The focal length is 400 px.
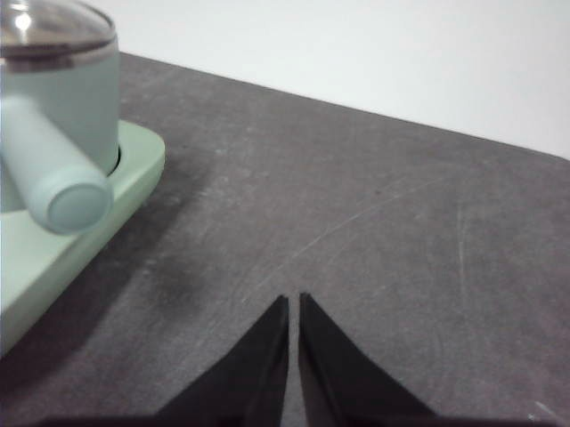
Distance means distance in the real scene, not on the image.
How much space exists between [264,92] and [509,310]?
490mm

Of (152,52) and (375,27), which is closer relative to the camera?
(375,27)

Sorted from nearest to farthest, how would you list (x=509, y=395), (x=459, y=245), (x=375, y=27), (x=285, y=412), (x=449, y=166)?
1. (x=285, y=412)
2. (x=509, y=395)
3. (x=459, y=245)
4. (x=449, y=166)
5. (x=375, y=27)

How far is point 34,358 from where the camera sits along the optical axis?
0.701 feet

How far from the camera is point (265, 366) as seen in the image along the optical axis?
3.20 inches

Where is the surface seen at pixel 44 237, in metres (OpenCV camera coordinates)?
(-0.130, 0.014, 0.212)

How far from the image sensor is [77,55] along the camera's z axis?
0.700 ft

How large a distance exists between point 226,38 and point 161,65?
11.6 cm

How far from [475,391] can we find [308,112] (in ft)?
1.541

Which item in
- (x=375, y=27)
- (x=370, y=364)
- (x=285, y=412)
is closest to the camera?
(x=370, y=364)

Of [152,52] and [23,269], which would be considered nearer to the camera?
[23,269]

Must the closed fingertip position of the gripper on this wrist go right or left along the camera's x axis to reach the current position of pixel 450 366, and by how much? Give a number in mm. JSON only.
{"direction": "right", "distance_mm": 103}

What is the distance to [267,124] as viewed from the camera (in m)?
0.552

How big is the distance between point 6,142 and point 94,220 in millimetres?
60

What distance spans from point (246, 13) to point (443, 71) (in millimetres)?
327

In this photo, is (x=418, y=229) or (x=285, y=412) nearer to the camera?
(x=285, y=412)

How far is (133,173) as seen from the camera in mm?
286

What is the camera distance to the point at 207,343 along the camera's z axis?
243 millimetres

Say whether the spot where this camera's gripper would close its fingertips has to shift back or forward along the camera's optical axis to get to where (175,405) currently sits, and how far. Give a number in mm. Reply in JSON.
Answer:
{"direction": "back", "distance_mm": 54}

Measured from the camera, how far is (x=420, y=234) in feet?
1.294

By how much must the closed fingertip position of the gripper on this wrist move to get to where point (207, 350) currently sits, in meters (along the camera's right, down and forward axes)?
(-0.051, 0.053, 0.116)

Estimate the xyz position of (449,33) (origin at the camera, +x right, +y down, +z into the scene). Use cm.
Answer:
(23.9, -27.3, 61.4)

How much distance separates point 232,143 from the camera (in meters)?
0.482

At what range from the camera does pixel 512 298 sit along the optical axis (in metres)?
0.339

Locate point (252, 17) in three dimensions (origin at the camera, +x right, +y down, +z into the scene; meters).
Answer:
(-0.063, -0.312, 0.645)

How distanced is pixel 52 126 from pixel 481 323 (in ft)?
1.010

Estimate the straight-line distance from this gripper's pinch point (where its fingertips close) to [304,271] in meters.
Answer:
0.193
